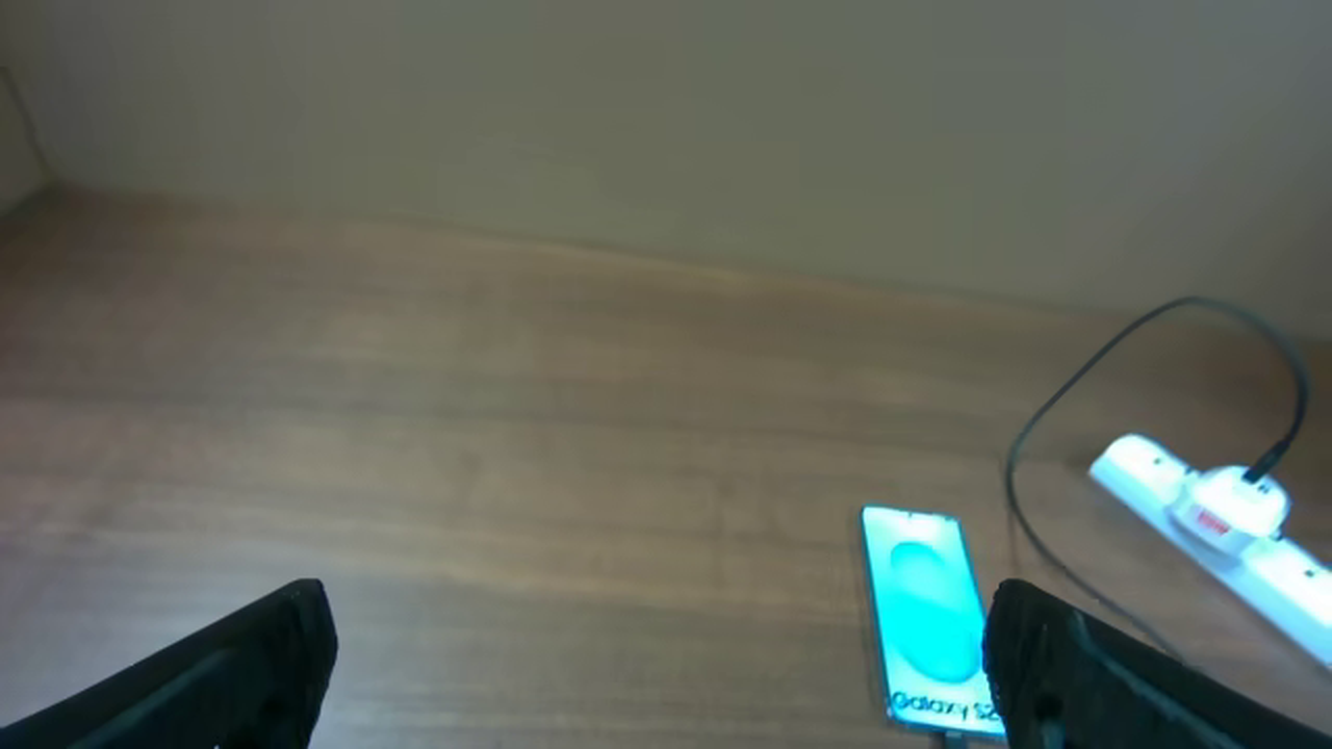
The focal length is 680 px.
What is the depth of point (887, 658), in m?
0.383
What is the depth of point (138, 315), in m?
0.517
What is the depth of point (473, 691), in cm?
34.4
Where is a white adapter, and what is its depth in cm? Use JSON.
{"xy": [1218, 512], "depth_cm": 44.5}
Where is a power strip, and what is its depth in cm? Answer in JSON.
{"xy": [1274, 575], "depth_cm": 44.3}
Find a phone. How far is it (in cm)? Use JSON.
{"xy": [923, 581], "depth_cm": 42.3}
